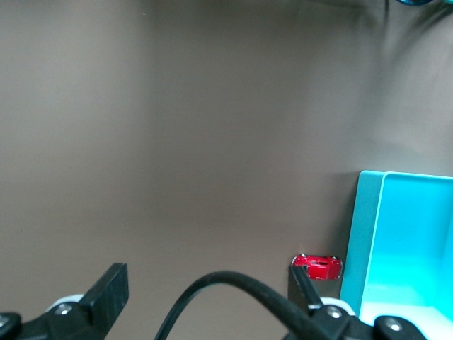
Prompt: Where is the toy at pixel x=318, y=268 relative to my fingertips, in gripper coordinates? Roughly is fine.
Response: Right by 19cm, down by 17cm, forward by 34cm.

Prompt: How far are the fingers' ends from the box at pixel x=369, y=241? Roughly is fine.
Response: Around 39cm.

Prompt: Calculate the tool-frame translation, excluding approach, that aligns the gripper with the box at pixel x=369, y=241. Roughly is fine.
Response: Right by 25cm, down by 9cm.

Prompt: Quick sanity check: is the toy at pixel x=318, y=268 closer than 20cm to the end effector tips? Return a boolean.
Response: False

